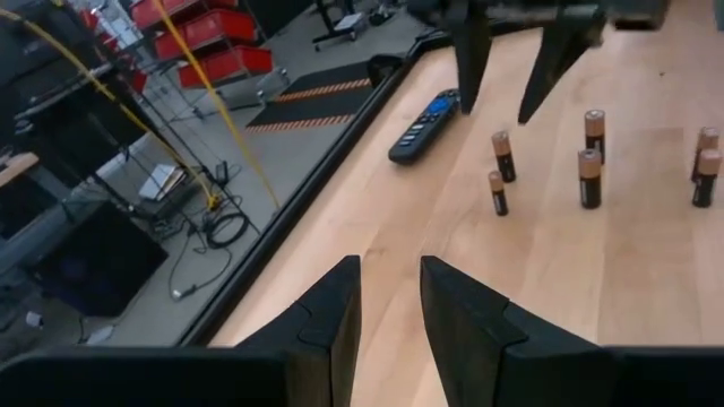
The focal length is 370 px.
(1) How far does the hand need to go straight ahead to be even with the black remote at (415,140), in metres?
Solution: Something like 0.319m.
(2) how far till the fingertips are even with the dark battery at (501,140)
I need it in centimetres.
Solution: About 21.5cm along the axis.
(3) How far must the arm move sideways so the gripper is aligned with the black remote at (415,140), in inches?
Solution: Maybe 1.8in right.
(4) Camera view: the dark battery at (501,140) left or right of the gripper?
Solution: Right, no doubt.
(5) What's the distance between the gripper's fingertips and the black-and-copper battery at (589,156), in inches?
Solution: Estimated at 8.3in.
